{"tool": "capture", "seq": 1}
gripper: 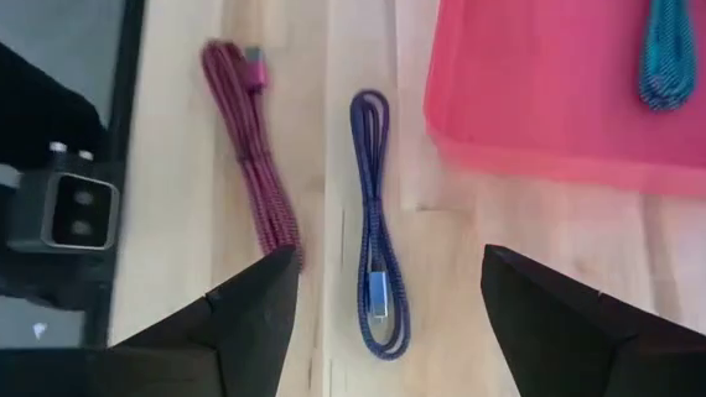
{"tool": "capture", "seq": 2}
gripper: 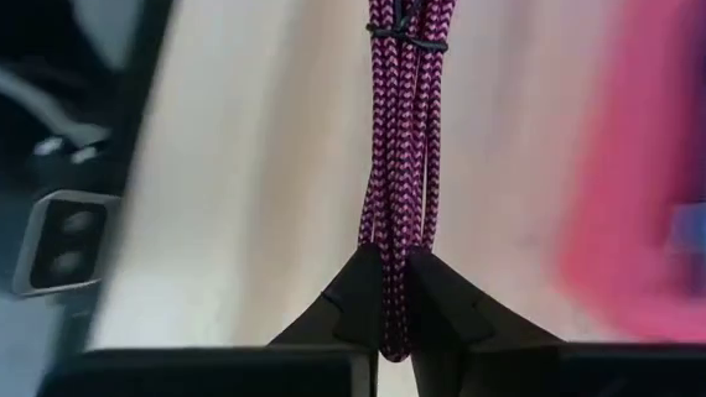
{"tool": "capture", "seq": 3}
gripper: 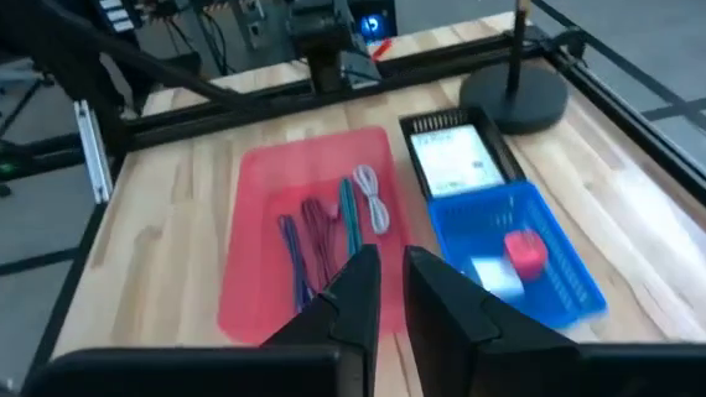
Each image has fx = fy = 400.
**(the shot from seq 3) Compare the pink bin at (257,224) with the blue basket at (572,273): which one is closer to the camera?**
the blue basket

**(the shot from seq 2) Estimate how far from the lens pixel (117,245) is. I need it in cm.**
19.7 cm

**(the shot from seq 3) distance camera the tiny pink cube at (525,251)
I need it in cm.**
37.9 cm

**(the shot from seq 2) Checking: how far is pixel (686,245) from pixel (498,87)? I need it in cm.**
11.4 cm

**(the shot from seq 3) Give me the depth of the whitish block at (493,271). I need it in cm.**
37.5 cm

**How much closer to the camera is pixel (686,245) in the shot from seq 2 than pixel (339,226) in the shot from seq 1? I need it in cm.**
6.0 cm

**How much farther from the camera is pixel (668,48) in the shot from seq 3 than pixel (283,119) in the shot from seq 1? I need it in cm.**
178.0 cm

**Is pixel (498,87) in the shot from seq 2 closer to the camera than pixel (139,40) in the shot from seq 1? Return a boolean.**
true

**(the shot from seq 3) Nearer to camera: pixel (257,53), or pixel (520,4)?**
pixel (520,4)

